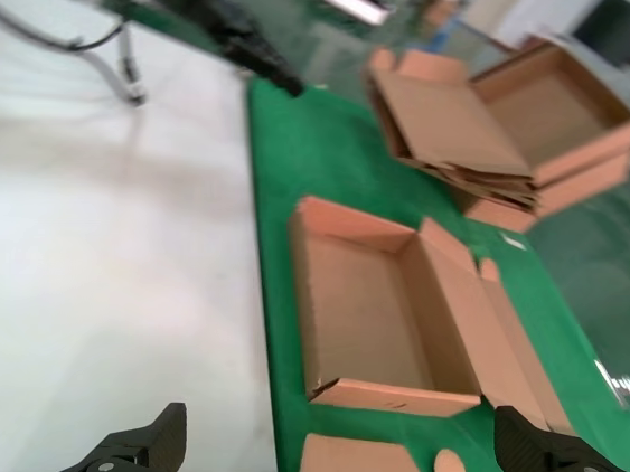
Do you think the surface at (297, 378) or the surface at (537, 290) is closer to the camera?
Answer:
The surface at (297, 378)
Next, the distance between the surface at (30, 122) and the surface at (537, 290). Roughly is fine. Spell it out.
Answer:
Eighty-three centimetres
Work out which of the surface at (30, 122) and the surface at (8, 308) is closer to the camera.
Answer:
The surface at (8, 308)
